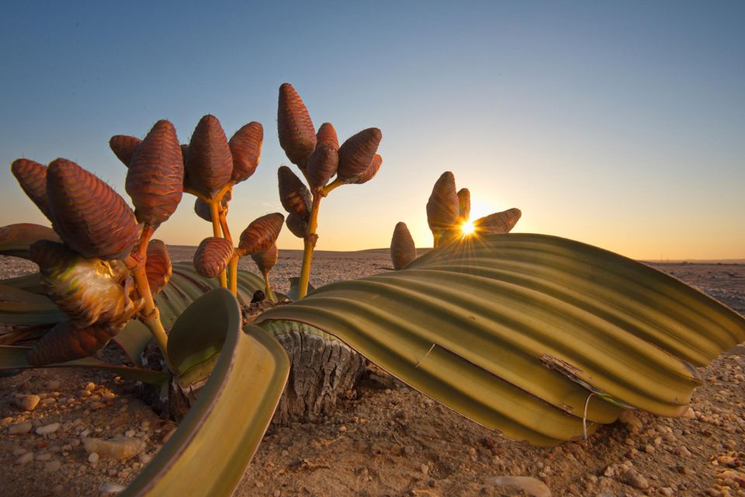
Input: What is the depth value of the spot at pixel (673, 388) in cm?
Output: 36.7
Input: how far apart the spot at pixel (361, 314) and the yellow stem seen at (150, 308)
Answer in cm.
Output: 13.8
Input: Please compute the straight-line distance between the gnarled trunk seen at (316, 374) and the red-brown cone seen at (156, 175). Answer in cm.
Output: 21.8
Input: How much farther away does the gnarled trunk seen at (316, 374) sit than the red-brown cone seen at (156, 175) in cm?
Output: 14.2
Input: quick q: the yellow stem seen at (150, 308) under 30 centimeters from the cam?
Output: no
